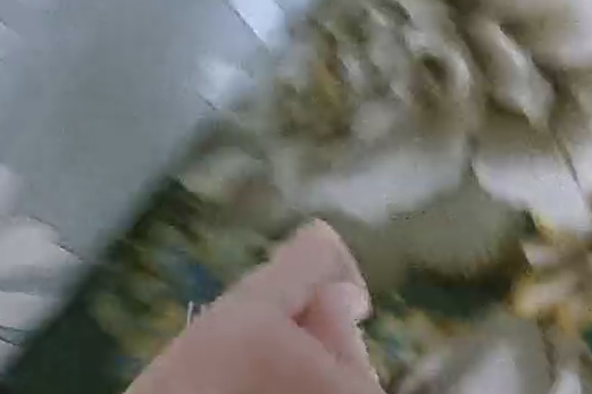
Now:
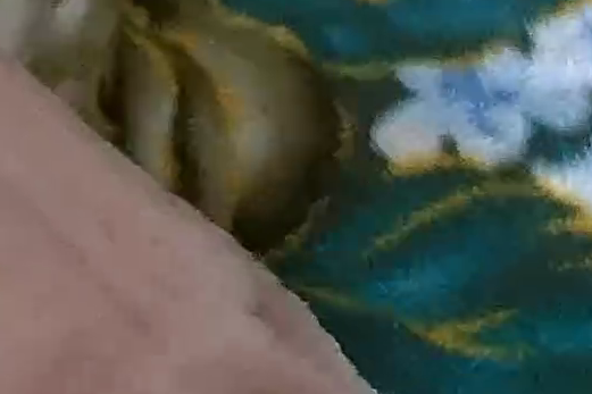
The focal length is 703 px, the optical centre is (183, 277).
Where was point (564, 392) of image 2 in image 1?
out of view
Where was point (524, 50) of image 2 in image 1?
out of view
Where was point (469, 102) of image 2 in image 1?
out of view
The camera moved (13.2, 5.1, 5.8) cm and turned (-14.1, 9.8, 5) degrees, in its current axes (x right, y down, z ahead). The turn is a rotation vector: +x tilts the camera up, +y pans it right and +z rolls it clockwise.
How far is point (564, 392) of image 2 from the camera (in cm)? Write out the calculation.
In image 1: out of view, so can't triangulate
Depth by eye ≈ 10.9 cm
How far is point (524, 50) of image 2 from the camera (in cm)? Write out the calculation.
In image 1: out of view, so can't triangulate
Depth by eye ≈ 12.3 cm
